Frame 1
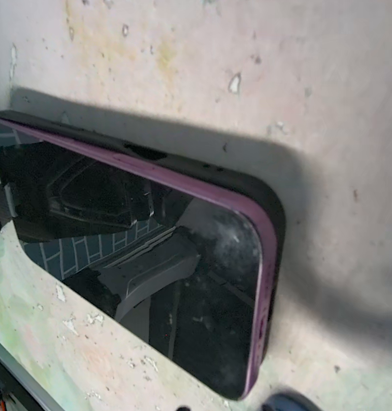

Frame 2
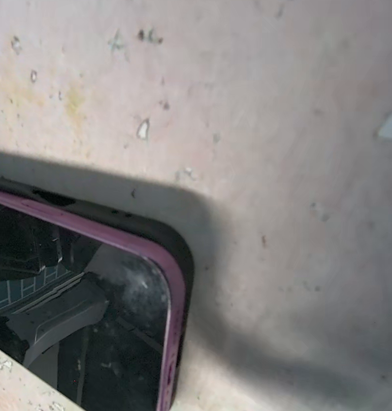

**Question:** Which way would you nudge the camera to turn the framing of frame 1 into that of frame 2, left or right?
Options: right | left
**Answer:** right

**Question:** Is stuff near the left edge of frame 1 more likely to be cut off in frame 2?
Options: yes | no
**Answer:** yes

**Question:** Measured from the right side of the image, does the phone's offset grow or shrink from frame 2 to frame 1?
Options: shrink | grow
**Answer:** shrink

